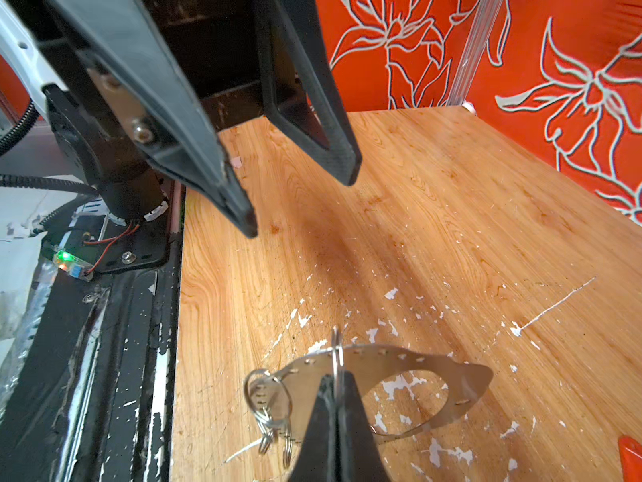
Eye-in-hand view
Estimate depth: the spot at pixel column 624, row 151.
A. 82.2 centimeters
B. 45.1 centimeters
B
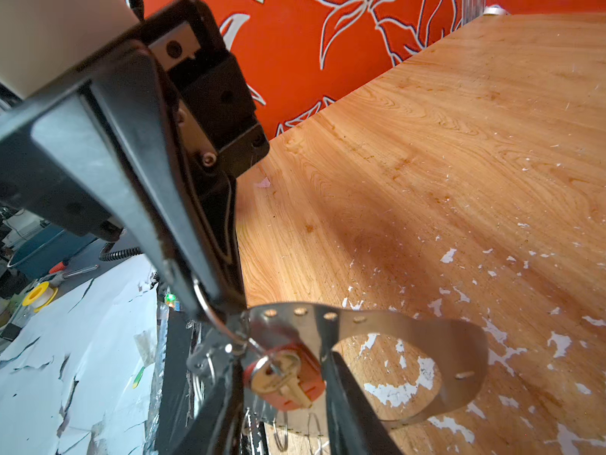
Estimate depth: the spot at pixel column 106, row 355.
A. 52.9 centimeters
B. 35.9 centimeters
B
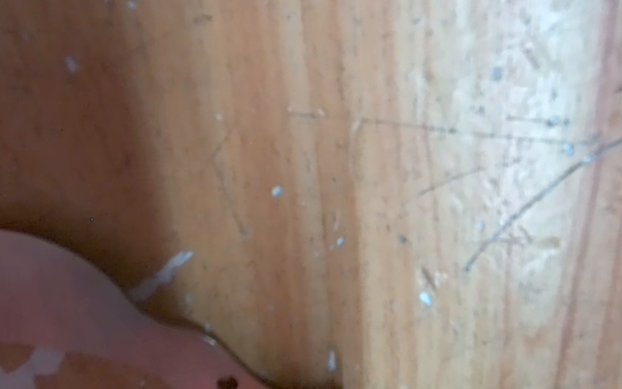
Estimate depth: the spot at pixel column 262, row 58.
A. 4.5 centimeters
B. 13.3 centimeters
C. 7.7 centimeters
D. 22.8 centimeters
C
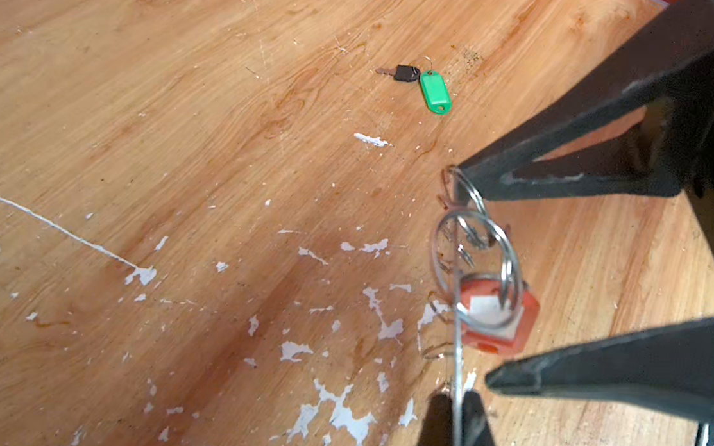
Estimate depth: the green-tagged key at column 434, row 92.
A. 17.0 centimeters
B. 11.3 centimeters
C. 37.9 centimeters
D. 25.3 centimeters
C
